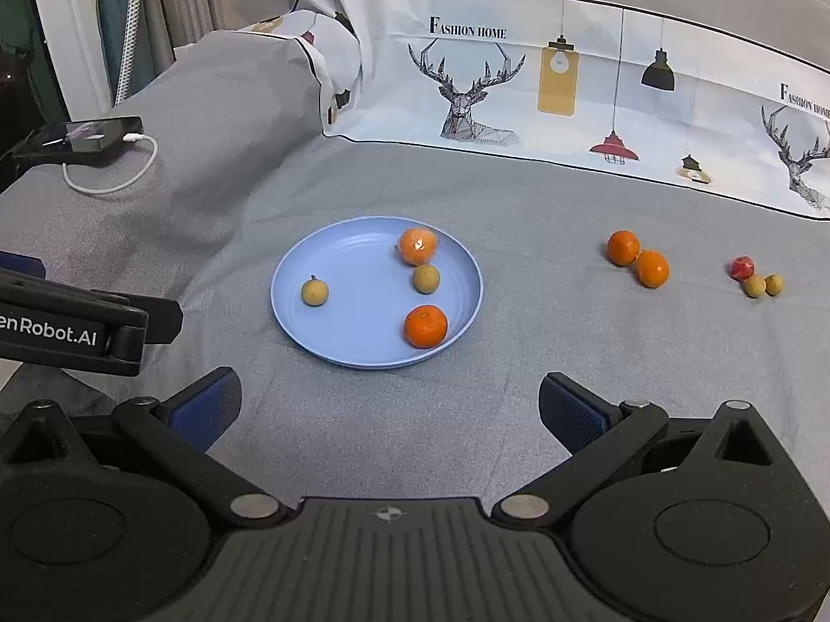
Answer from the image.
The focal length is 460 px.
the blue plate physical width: 0.198 meters
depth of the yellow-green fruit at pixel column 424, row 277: 0.438 meters
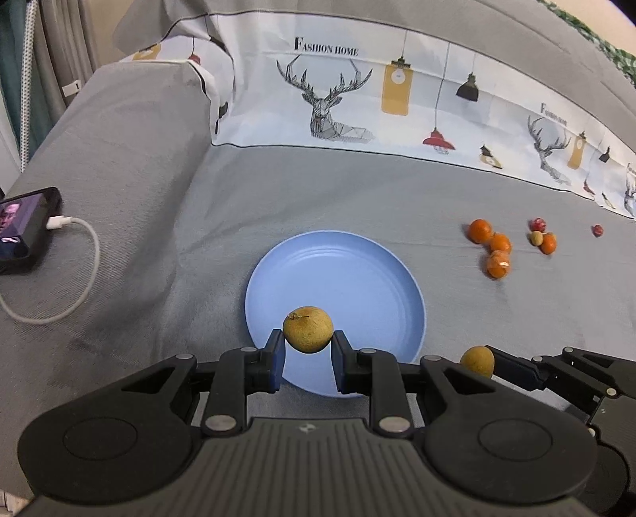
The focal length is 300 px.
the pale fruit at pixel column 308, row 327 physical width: 0.024 meters
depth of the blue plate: 0.352 meters
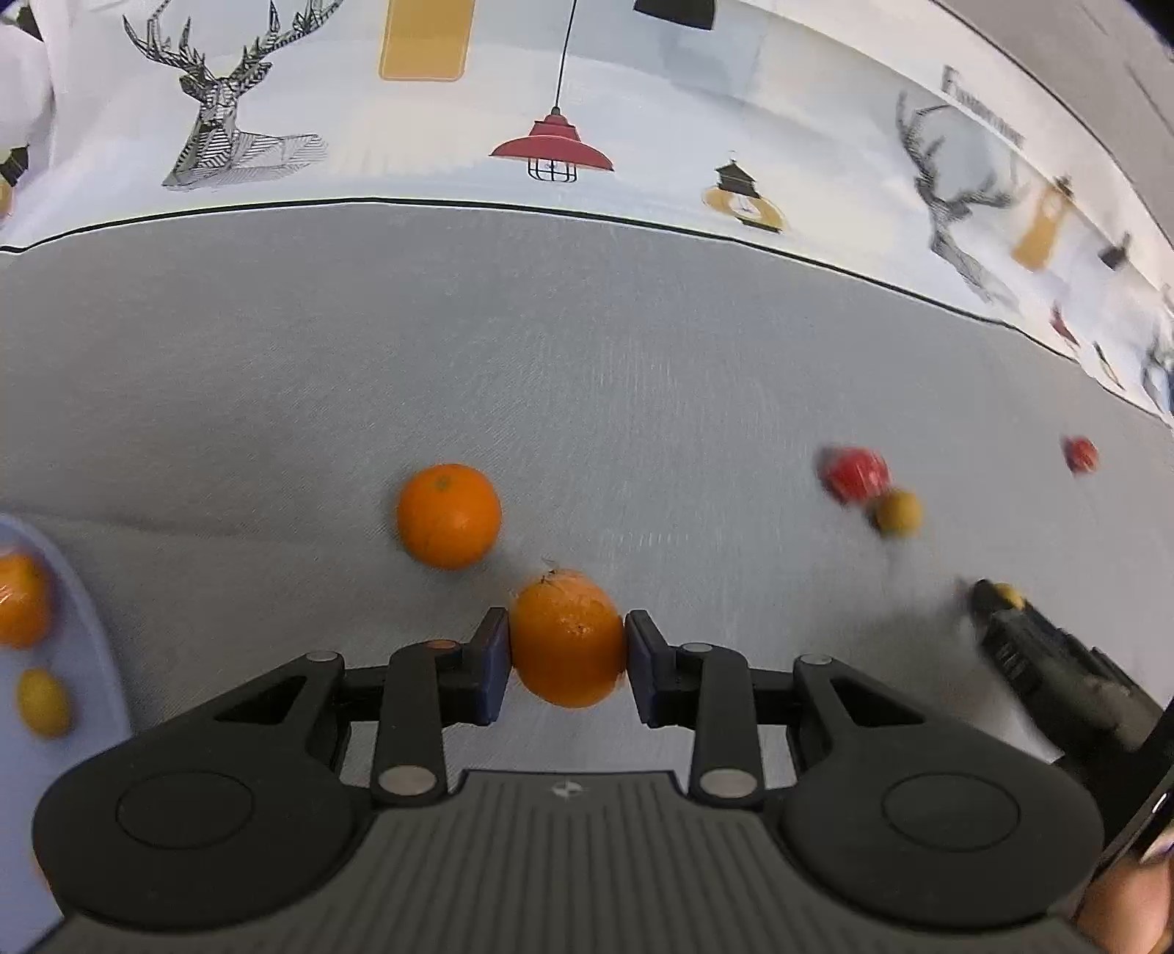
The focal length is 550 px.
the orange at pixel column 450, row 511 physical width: 0.037 meters
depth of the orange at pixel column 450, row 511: 0.184 meters
